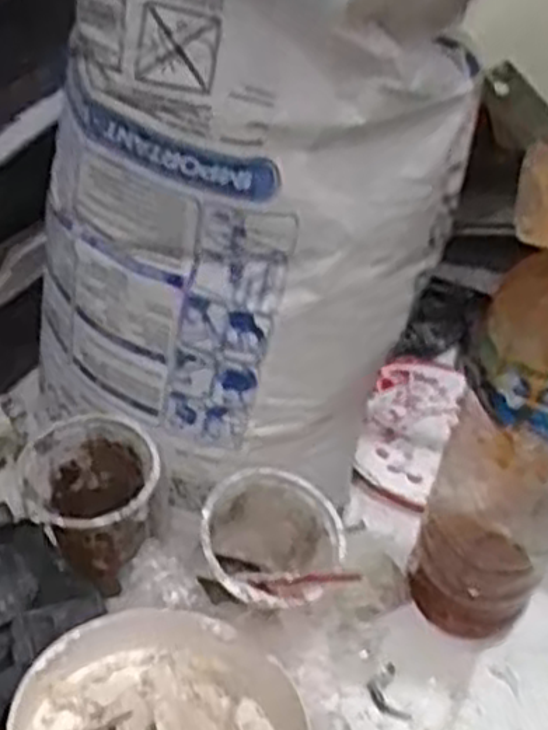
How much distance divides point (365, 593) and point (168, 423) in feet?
0.650

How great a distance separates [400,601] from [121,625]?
0.703 feet

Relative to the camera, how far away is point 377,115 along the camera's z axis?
0.533 m

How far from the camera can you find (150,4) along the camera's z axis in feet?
1.646

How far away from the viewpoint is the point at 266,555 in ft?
2.255

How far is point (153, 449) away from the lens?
637 millimetres

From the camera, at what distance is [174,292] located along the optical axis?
592mm

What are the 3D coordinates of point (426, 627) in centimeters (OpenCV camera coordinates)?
(10.7, 18.5, 70.4)

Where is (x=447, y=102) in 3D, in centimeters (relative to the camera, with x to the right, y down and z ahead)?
(9.1, -13.7, 55.0)

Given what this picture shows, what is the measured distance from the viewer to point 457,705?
66.3 centimetres

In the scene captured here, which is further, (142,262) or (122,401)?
(122,401)

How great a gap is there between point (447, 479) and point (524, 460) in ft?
0.281

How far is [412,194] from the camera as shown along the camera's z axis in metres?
0.576

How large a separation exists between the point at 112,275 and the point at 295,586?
22.1 cm

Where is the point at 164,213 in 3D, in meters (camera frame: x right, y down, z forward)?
(-0.062, -0.084, 0.563)

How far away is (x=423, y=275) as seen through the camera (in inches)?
24.83

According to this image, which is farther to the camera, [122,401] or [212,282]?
[122,401]

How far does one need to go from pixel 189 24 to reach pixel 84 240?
15.9 cm

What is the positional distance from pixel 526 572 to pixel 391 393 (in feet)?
0.807

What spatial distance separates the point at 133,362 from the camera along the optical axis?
63.3cm
